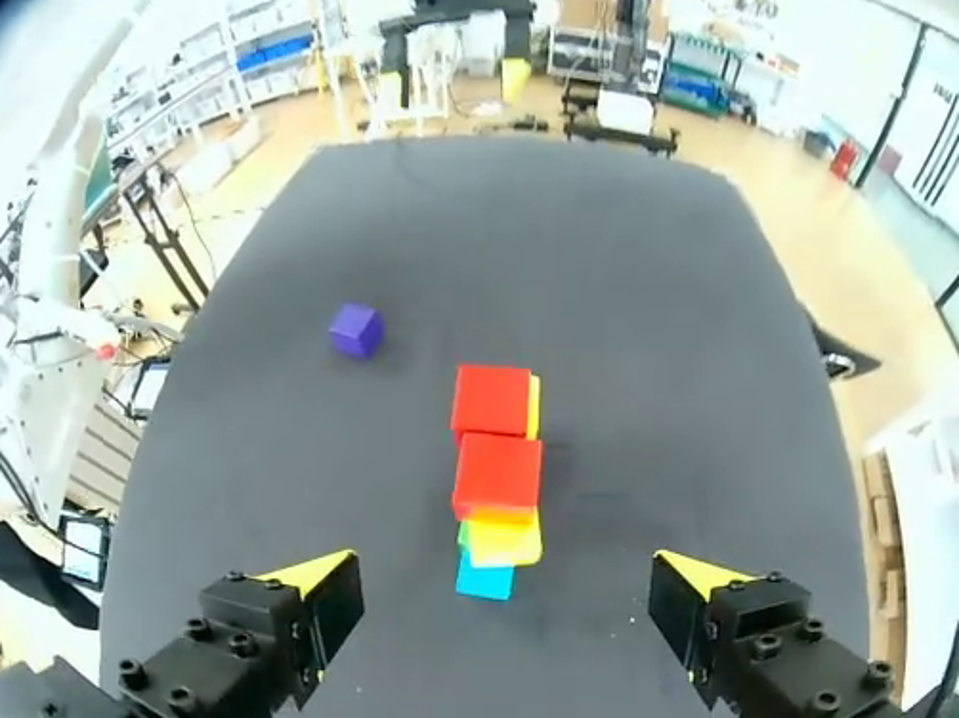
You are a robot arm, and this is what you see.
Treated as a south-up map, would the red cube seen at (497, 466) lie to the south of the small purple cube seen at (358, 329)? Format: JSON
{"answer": "no"}
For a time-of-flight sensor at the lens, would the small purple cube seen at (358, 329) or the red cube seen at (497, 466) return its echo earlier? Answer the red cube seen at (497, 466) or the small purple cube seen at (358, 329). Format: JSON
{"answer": "the red cube"}
